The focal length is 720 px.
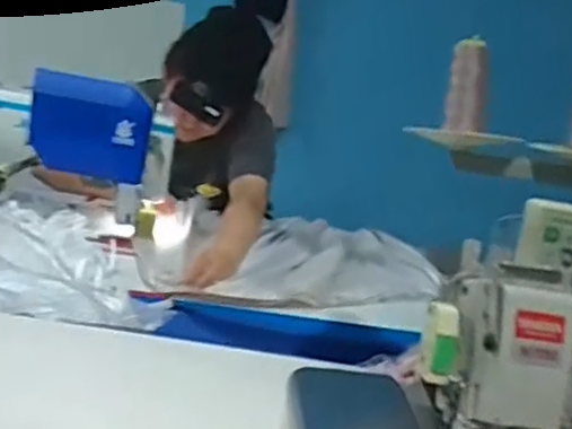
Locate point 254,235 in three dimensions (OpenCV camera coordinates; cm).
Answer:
(-5.9, 3.9, 133.8)

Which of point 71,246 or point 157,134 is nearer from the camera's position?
point 71,246

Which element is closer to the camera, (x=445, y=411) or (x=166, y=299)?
(x=445, y=411)

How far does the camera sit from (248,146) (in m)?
1.504

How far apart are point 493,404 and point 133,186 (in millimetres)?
912

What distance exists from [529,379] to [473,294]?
0.068 metres

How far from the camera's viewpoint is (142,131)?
3.912 feet

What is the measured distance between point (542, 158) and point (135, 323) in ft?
1.781

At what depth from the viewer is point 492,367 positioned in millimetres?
443

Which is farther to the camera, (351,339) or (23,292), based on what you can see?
(351,339)

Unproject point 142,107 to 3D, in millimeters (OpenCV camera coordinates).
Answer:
(-233, -173, 1170)

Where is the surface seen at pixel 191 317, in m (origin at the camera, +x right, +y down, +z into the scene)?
(-0.146, 0.159, 1.107)

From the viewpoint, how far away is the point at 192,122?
58.15 inches

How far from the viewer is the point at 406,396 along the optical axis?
1.919 feet

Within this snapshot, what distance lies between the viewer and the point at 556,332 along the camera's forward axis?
0.441 m

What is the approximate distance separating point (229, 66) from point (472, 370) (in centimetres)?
108.3

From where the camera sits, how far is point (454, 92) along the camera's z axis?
29.58 inches

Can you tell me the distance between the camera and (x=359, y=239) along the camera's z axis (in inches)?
60.41

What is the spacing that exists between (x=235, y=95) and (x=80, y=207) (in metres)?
0.391

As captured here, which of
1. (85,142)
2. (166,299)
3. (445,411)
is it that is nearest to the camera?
(445,411)

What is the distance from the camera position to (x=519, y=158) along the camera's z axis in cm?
74.9

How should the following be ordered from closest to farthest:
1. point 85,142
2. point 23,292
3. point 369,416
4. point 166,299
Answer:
1. point 369,416
2. point 23,292
3. point 166,299
4. point 85,142

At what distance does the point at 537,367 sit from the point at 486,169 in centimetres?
37.5
